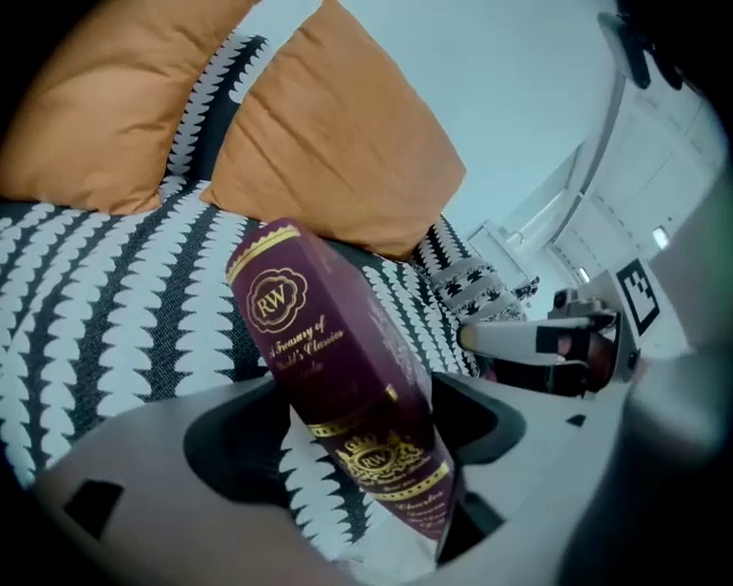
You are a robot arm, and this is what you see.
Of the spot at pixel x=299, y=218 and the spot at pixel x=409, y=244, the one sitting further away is the spot at pixel x=409, y=244.
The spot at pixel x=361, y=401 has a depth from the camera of 6.1 centimeters.
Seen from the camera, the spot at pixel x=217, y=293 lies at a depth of 13.9 centimeters.
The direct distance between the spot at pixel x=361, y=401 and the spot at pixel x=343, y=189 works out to 29.5 centimeters.
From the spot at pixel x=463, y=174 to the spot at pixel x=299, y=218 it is 50.0 centimeters.
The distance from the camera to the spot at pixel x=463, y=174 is 42.6 centimeters.
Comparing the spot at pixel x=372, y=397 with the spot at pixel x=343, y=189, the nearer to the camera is the spot at pixel x=372, y=397.
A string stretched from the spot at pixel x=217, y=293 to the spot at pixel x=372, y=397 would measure 17.1 centimeters.
